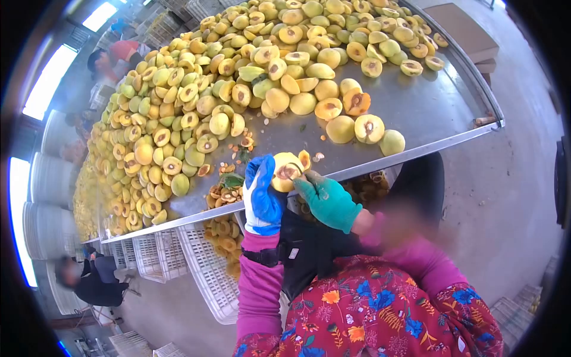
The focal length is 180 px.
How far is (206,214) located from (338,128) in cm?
40.0

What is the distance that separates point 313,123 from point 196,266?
744mm

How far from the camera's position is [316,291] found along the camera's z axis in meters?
0.275

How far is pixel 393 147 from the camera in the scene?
0.355 metres

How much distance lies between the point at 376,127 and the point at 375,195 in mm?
256

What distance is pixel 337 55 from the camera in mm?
426

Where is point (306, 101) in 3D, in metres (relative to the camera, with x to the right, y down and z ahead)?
(0.041, -0.210, 0.442)

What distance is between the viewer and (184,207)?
0.548 m

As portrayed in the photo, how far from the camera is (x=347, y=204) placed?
267 millimetres

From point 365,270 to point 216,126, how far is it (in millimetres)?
502

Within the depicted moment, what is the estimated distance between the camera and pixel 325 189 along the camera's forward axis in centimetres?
28.1

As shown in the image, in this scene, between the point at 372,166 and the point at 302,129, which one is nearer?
the point at 372,166

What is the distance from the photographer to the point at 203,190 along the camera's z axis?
1.783 ft

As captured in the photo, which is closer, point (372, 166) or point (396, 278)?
point (396, 278)

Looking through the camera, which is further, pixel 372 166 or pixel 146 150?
pixel 146 150

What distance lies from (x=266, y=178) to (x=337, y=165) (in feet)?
0.700

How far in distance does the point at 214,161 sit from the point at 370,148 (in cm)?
46.0

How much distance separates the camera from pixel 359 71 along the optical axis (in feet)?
1.507

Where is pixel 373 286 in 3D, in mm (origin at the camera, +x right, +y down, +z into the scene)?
(130, 163, 231)

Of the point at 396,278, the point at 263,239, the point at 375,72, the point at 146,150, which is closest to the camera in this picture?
the point at 396,278

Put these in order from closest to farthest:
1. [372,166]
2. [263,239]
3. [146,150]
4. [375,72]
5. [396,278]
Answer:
[396,278] < [263,239] < [372,166] < [375,72] < [146,150]

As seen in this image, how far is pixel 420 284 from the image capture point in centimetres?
23.0

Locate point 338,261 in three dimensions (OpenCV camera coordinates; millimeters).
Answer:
(111, 184, 389)
